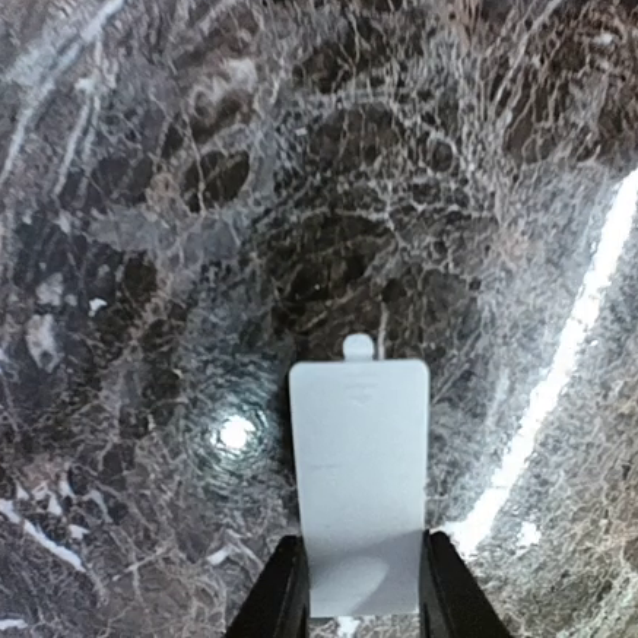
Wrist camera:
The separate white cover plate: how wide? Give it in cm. 2.3 cm.
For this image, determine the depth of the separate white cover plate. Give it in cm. 8.6 cm.
